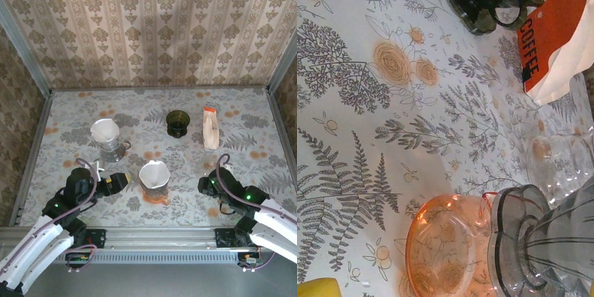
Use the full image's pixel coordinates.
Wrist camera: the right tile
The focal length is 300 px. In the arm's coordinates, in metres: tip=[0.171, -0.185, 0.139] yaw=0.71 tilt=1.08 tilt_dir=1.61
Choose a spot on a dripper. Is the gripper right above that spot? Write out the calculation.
Dripper: at (578, 227)
Spot straight below the gripper: (303, 285)
Error right in the picture ~ 0.077 m
Error up in the picture ~ 0.028 m
Picture right, in the arm's axes = (cos(yaw), sin(yaw)) = (cos(0.71), sin(0.71)) = (0.758, 0.652)
Picture up, in the arm's axes = (-sin(yaw), cos(yaw)) = (-0.652, 0.758)
Move = error right * picture right + error up * picture up = 0.077 * (0.758, 0.652) + 0.028 * (-0.652, 0.758) = (0.040, 0.071) m
New position = tip + move = (0.171, -0.185) + (0.040, 0.071) = (0.211, -0.114) m
Length of the move = sqrt(0.040**2 + 0.071**2) = 0.081 m
Lined up (within 0.02 m)? 0.081 >= 0.02, so no
